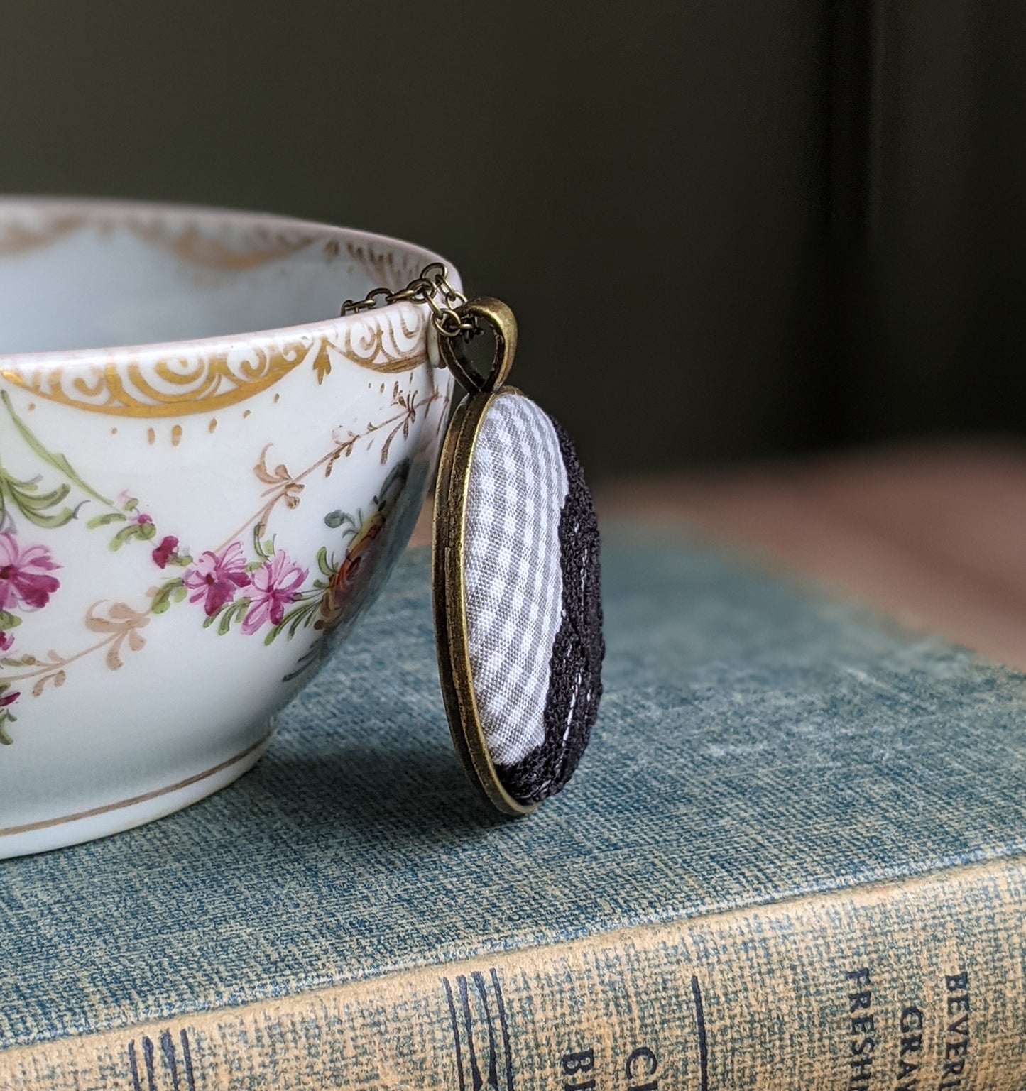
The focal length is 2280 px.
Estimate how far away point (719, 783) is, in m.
0.250
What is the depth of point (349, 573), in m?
0.234
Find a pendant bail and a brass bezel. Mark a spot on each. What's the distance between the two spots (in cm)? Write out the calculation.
Pendant bail: pixel (501, 345), depth ≈ 23.2 cm
Brass bezel: pixel (457, 599), depth ≈ 22.0 cm
Gap in the image plane ≈ 2.6 cm
Depth gap = 23.2 - 22.0 = 1.2 cm
Distance = sqrt(gap in the image plane^2 + depth gap^2) = sqrt(2.6^2 + 1.2^2) = 2.9 cm
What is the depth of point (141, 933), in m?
0.219
